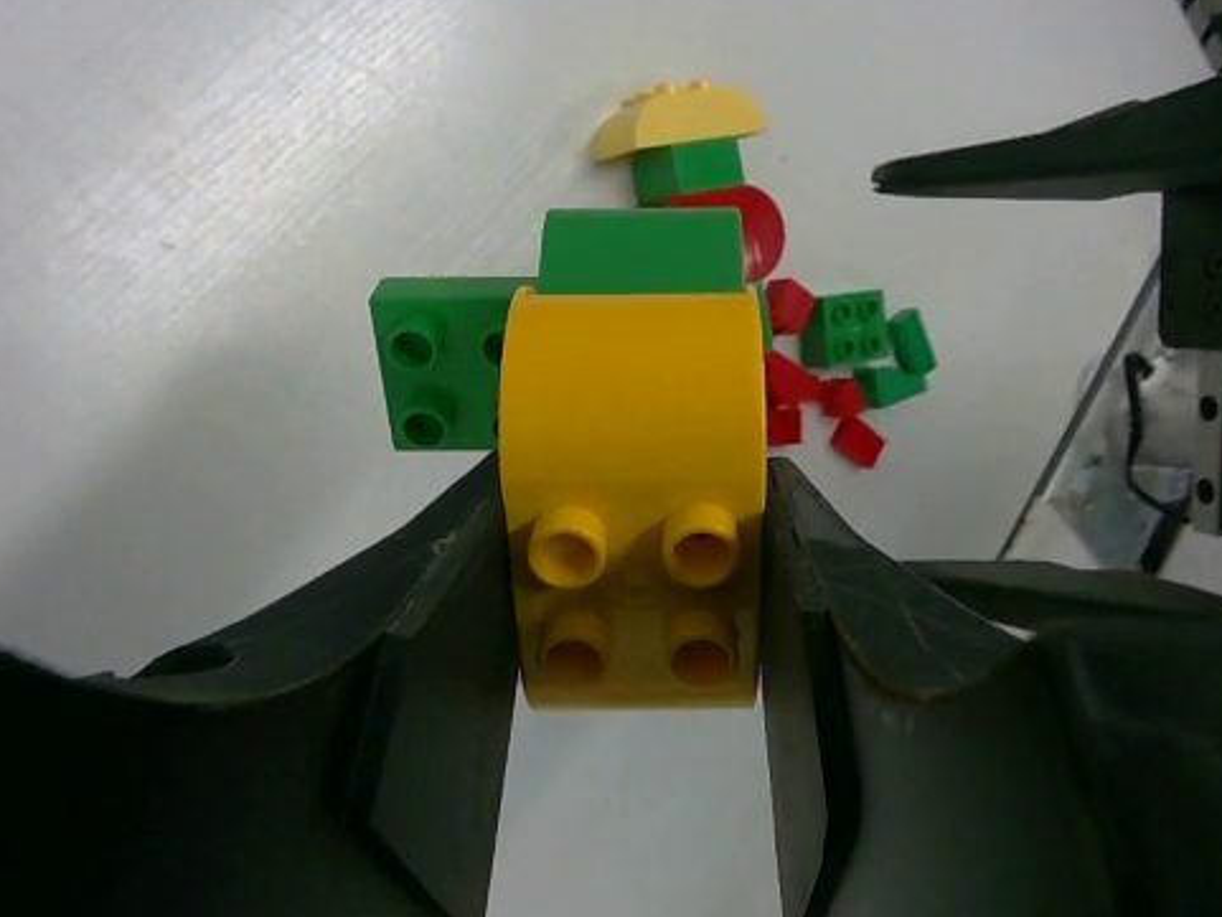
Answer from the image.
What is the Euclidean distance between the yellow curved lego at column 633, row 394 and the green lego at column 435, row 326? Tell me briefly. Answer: Around 2.0 inches.
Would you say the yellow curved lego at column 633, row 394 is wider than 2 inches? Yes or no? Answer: no
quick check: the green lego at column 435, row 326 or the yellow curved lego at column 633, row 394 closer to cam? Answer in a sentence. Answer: It's the yellow curved lego.
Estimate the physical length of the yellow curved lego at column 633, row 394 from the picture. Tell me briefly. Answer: Around 2.1 inches long.
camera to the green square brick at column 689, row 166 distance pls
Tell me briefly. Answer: Close to 14.7 inches.
